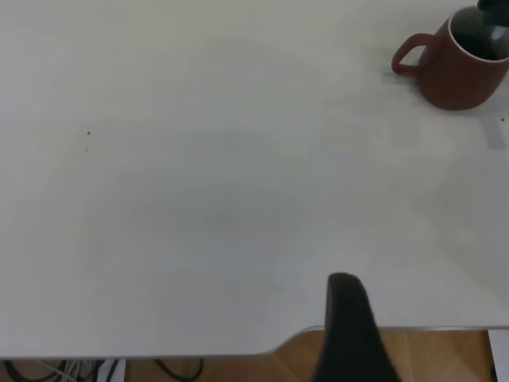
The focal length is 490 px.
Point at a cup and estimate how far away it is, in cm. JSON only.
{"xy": [462, 67], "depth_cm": 51.7}
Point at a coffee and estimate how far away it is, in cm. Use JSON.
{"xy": [481, 49], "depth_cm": 56.7}
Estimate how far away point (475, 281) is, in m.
0.49
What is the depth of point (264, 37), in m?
0.61
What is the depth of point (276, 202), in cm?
51.3
